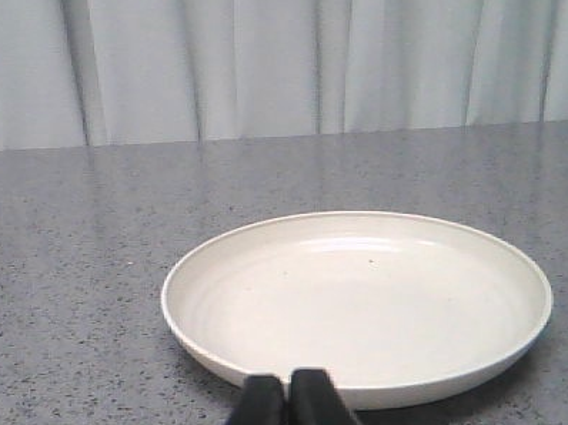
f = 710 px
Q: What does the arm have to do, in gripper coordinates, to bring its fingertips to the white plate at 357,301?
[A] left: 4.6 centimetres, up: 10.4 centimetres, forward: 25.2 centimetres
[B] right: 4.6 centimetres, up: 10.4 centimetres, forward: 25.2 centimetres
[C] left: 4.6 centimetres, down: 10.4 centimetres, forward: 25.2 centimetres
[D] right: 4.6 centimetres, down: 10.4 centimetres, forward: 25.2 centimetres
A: D
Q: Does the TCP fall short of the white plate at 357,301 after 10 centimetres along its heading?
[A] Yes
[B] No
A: A
